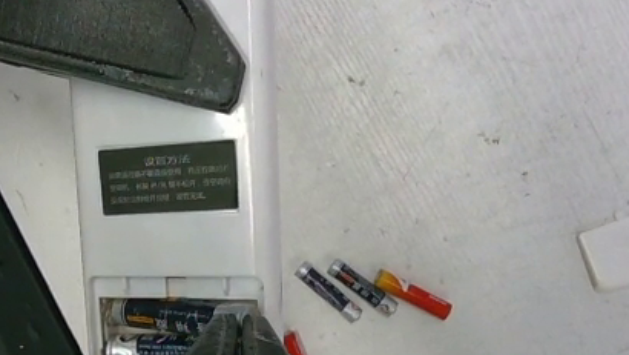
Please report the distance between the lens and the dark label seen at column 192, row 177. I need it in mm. 149 mm
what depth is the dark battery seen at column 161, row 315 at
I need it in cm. 16.1 cm
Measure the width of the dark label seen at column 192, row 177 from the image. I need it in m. 0.016 m
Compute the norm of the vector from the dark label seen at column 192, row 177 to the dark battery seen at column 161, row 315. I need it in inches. 1.5 in
